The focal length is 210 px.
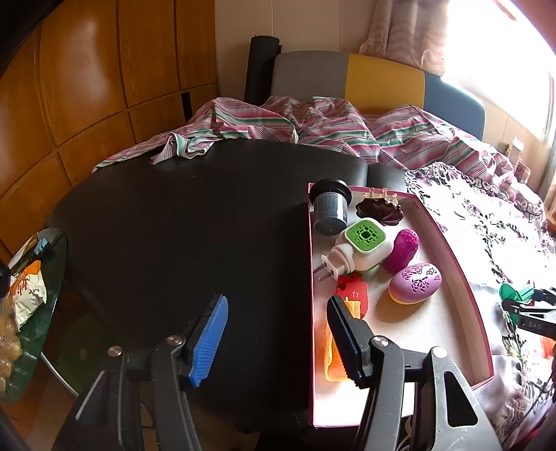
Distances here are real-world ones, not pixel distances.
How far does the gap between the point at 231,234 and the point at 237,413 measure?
213 mm

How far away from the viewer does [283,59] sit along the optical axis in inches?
30.54

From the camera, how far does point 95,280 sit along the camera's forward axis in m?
0.220

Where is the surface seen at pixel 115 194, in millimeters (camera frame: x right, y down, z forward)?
(-377, -114, 387)

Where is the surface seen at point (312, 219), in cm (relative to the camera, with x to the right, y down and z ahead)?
(4.7, -3.0, 27.1)

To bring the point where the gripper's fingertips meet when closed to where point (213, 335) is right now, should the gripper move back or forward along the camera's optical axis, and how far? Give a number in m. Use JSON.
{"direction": "back", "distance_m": 0.041}

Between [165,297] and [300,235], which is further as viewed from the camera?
[300,235]

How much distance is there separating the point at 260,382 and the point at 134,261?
225 millimetres

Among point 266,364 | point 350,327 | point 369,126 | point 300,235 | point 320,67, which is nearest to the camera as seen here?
point 350,327

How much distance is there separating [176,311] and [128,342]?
68mm

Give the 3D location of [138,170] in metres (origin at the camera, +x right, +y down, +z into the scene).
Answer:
(-0.373, -0.197, 0.467)

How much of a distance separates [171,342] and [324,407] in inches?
5.24

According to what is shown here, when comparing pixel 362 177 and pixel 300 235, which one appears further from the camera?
pixel 362 177

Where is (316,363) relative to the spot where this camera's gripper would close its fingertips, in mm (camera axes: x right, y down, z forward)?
(34, 66, 26)

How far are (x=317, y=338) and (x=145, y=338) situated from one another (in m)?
0.170

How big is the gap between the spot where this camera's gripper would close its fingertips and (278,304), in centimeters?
7.9

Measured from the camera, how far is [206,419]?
0.405 feet

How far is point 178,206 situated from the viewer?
330 mm

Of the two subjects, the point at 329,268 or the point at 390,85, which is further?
the point at 390,85

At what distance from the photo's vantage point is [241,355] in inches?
6.62

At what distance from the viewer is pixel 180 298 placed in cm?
20.9

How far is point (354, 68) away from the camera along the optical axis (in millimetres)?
678

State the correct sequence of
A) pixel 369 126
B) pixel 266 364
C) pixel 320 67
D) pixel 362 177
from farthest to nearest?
pixel 320 67
pixel 369 126
pixel 362 177
pixel 266 364

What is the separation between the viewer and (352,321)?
9.0cm

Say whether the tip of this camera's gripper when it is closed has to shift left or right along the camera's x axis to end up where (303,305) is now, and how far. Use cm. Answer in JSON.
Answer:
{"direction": "right", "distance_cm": 2.7}

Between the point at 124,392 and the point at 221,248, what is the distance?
22.0cm

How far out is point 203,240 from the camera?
27.1 cm
